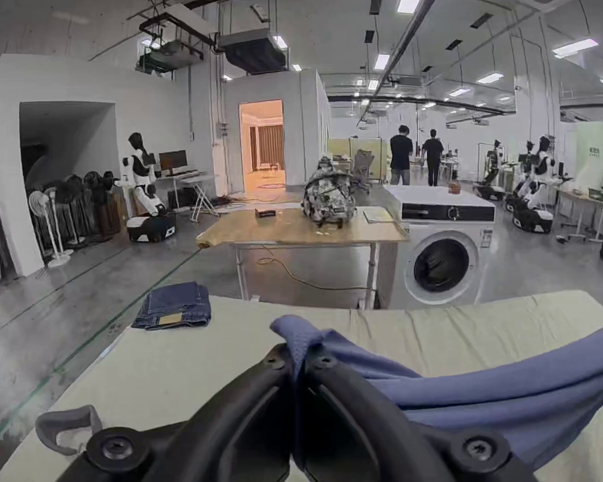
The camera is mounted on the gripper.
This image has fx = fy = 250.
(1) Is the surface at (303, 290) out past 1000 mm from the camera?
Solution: Yes
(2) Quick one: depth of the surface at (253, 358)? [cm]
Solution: 65 cm
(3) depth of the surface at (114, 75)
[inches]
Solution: 124 in
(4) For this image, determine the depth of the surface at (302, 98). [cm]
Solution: 548 cm
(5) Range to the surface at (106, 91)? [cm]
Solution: 306 cm
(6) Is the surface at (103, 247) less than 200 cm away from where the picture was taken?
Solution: No
